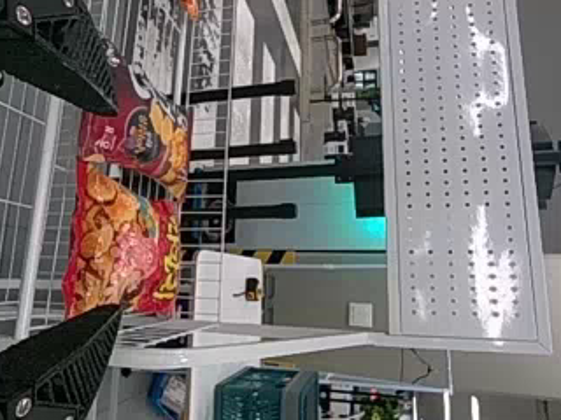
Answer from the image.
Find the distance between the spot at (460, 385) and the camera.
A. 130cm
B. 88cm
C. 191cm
C
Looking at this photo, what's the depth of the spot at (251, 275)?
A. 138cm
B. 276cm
A
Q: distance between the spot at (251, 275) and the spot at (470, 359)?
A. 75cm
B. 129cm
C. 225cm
B
